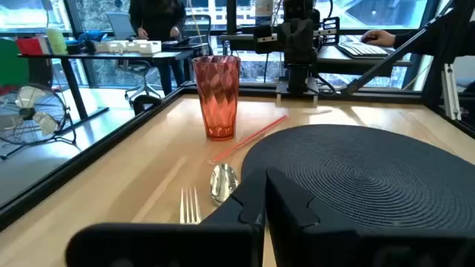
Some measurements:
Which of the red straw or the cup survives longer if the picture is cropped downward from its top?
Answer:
The red straw.
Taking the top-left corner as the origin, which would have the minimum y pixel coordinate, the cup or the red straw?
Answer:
The cup.
